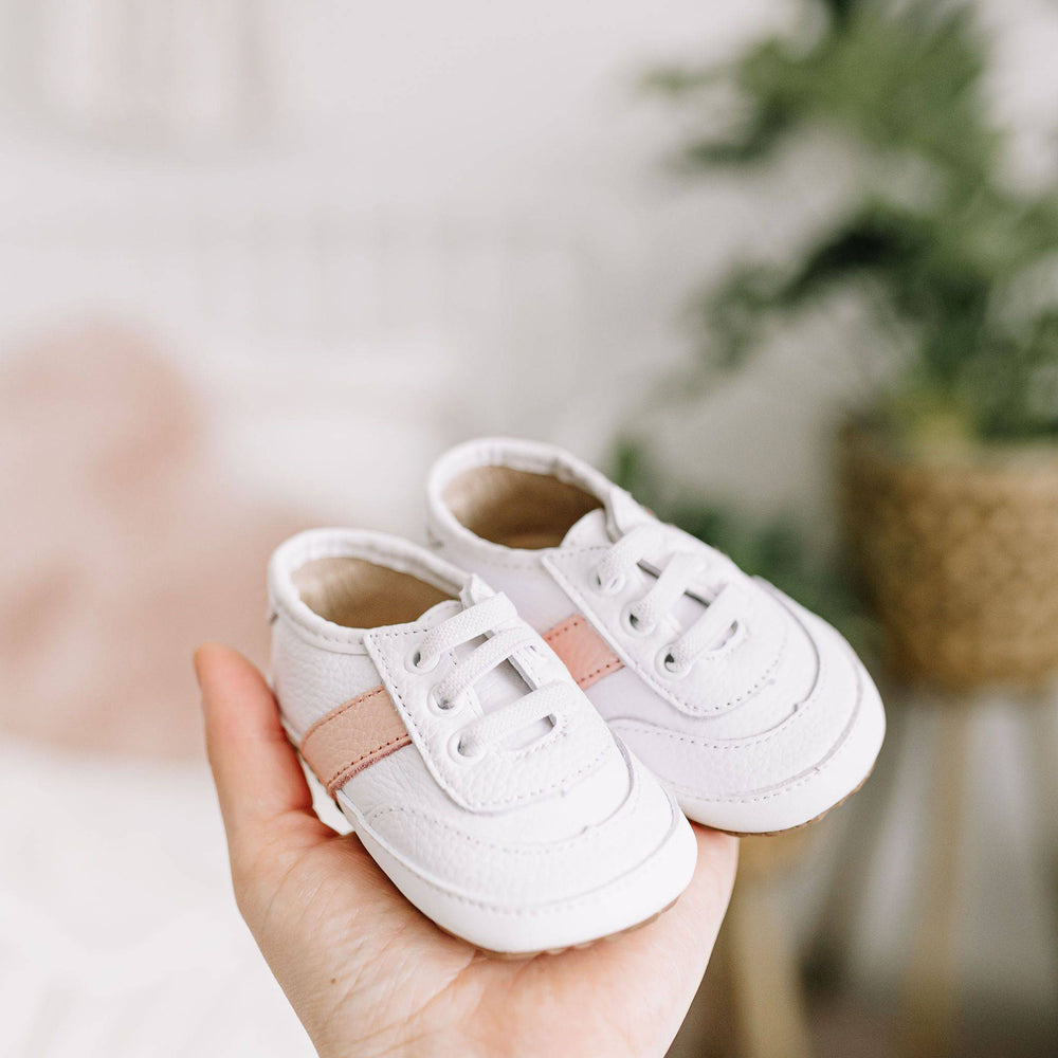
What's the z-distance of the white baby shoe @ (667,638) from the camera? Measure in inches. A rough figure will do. Roughly 11in from the viewpoint.
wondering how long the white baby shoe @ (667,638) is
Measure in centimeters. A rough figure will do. I'd guess 11cm.
